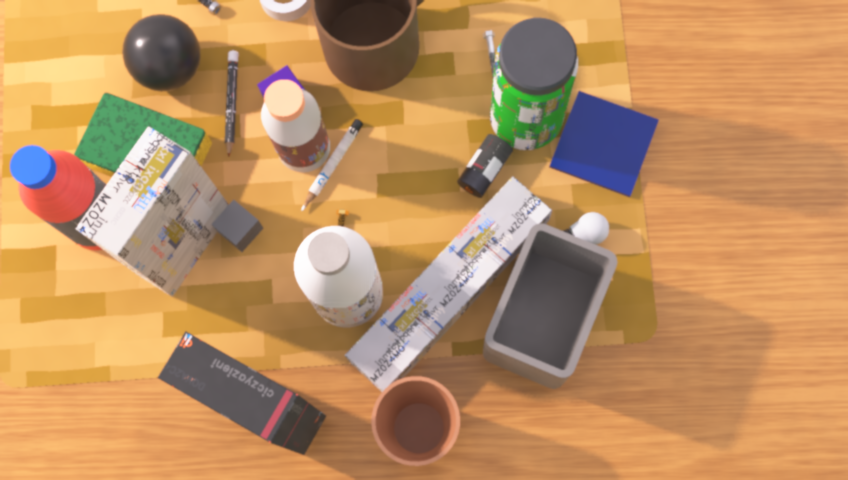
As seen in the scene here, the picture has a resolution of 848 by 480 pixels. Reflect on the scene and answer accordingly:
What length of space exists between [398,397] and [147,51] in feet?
1.175

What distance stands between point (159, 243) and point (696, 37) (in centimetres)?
50.4

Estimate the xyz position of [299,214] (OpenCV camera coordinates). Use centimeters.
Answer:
(-10.8, -2.2, 99.3)

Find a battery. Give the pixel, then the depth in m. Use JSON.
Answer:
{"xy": [485, 165], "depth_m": 0.972}

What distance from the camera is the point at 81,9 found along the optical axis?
1043 millimetres

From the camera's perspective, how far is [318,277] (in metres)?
0.844

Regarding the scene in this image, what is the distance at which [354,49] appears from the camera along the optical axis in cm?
92.7

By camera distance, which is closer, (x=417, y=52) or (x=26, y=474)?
(x=26, y=474)

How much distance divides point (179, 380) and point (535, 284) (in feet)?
1.074

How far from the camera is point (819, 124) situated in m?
1.001

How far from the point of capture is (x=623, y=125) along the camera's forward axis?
0.999m

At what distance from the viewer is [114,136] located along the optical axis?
0.978 m

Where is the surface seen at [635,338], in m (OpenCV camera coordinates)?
(0.178, 0.083, 0.961)

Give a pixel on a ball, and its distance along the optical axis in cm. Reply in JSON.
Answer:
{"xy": [161, 52], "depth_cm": 96.3}

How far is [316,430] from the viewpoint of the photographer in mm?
939

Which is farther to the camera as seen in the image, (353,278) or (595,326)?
(595,326)

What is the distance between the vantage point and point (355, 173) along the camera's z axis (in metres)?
1.001

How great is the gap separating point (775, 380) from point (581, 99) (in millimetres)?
290

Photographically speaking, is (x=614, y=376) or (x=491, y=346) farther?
(x=614, y=376)
